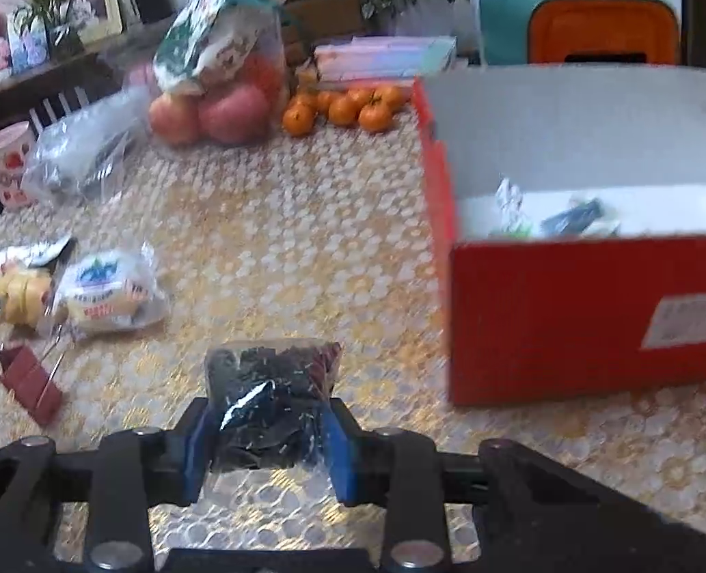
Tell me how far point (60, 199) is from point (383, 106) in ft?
1.276

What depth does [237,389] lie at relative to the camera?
138mm

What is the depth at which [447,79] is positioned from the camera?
0.349 m

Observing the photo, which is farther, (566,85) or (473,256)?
(566,85)

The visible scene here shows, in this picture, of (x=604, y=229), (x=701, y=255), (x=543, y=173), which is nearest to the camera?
(x=701, y=255)

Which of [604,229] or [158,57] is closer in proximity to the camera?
[604,229]

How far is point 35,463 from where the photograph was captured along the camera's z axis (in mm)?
72

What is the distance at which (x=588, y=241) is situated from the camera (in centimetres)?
18.5

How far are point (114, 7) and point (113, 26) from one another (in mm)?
84

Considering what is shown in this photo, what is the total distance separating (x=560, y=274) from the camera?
198mm

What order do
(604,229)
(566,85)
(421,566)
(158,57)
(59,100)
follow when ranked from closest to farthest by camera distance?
1. (421,566)
2. (604,229)
3. (566,85)
4. (158,57)
5. (59,100)

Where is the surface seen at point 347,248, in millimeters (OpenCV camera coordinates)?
(-4, -28, 388)

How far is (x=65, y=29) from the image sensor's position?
4.820ft

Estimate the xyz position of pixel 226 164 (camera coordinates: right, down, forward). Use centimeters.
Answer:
(-13.5, -13.3, 53.2)

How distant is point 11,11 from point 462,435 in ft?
7.516

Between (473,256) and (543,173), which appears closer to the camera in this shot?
(473,256)

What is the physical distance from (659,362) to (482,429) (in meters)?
0.103

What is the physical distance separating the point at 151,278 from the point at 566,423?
0.293 meters

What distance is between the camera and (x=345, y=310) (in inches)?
13.26

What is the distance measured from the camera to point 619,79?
334 mm

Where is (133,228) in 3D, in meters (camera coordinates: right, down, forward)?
(-0.214, -0.058, 0.467)

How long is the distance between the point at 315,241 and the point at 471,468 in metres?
0.322

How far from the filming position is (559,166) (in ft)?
1.271
